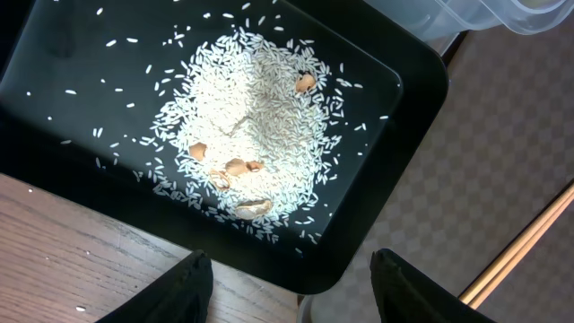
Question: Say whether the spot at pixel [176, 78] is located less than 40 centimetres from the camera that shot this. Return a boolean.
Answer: True

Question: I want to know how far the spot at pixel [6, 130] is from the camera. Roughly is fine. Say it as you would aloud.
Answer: Nineteen centimetres.

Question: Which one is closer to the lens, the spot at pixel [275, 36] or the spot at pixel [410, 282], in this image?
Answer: The spot at pixel [410, 282].

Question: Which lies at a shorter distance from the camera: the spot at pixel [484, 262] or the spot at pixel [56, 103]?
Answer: The spot at pixel [56, 103].

